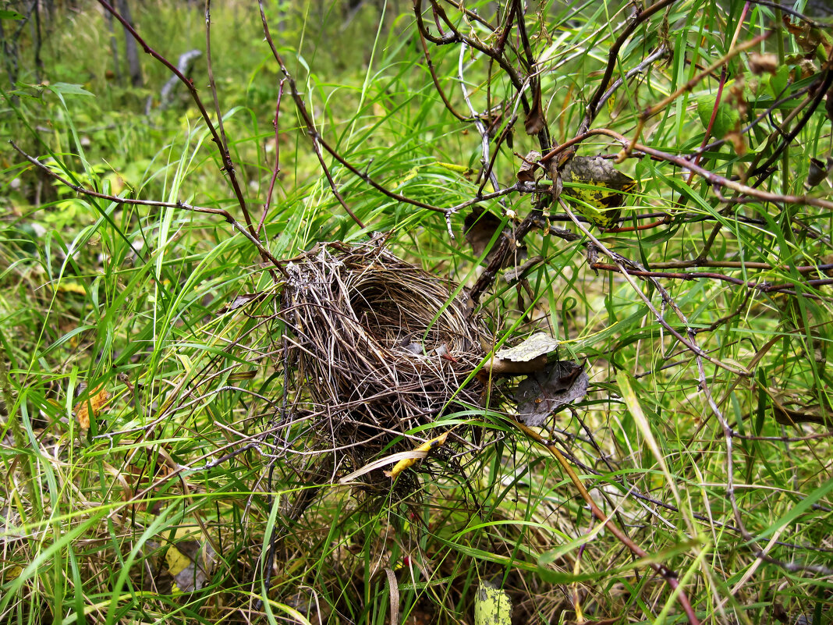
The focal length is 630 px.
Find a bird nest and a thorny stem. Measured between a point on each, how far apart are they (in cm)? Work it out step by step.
Bird nest: pixel (377, 351), depth: about 31.8 cm
Thorny stem: pixel (278, 155), depth: about 35.1 cm
Offset in the image plane: about 12.1 cm
Depth offset = 35.1 - 31.8 = 3.3 cm
Total distance = sqrt(offset in the image plane^2 + depth offset^2) = sqrt(12.1^2 + 3.3^2) = 12.5 cm
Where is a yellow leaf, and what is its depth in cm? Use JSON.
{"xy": [414, 460], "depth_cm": 28.1}
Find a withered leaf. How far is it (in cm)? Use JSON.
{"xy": [550, 391], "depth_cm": 30.5}
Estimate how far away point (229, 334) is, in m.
0.383
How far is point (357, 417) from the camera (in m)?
0.312
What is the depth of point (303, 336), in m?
0.312
